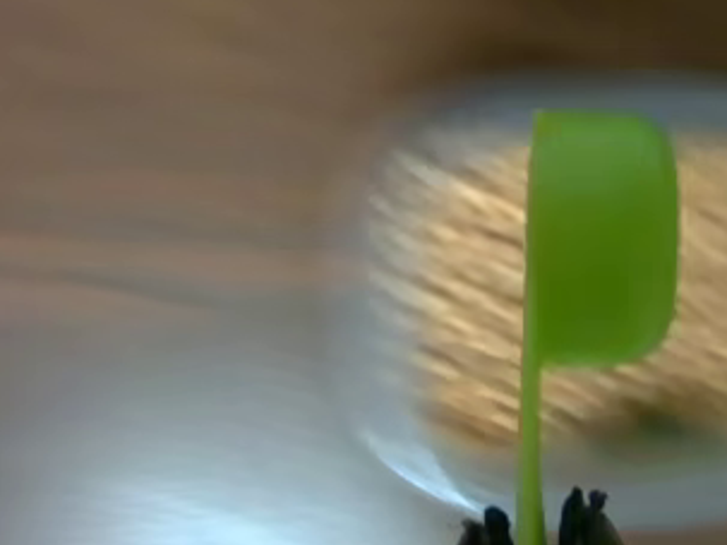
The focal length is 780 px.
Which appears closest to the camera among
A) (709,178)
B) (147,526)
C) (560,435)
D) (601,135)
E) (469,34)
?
(601,135)

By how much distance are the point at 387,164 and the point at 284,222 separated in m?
0.040

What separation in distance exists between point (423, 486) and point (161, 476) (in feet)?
0.301

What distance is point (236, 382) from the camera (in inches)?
11.20

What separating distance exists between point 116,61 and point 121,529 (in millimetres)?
161

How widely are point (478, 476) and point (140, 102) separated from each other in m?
0.173

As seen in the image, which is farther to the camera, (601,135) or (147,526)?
(147,526)

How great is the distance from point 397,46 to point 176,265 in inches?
4.15

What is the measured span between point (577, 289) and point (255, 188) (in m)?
0.182

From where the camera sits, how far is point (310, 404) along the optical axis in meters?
0.284

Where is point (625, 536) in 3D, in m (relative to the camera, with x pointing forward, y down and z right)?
(0.282, 0.101, 0.100)

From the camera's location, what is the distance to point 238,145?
0.907 feet

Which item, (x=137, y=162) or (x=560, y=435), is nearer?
(x=560, y=435)

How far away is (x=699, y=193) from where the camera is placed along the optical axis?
0.712 feet

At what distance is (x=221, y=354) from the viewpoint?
0.284 meters

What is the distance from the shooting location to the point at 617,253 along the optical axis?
0.110 metres

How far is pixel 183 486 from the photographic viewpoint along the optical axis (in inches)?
11.40

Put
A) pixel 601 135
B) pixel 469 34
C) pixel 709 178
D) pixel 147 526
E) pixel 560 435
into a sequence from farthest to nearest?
pixel 147 526 > pixel 469 34 > pixel 560 435 > pixel 709 178 > pixel 601 135

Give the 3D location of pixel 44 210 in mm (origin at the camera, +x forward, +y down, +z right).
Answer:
(283, -20, -103)

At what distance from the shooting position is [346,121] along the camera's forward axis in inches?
10.75

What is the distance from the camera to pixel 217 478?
289mm

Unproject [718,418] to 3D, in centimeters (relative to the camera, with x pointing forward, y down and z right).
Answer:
(23.2, 4.7, 11.3)
